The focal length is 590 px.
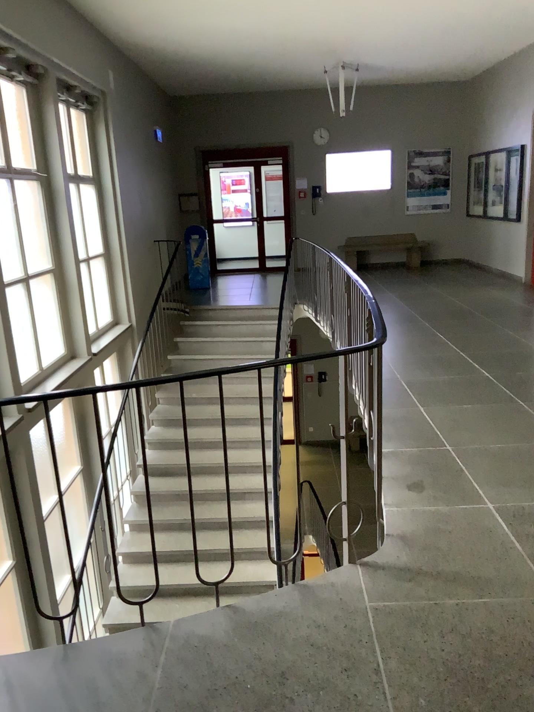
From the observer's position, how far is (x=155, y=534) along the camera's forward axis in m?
2.11

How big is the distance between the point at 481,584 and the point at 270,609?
81 cm

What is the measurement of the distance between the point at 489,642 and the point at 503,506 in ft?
3.10

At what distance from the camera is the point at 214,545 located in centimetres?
219

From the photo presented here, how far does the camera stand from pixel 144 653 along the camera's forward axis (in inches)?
78.1

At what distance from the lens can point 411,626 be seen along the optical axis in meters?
2.06

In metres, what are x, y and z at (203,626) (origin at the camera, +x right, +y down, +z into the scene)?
(-0.22, 0.98, 2.09)

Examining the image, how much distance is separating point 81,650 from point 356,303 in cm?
271

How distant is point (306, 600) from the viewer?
7.26 feet

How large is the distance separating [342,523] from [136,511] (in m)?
0.87

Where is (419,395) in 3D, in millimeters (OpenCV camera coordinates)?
(1140, 346, 4367)

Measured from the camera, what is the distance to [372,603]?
218 cm

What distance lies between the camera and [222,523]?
7.21 feet

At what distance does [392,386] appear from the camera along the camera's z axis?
15.0ft

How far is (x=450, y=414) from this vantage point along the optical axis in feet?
13.1

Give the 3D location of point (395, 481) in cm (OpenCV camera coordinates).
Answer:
(68, 70, 310)
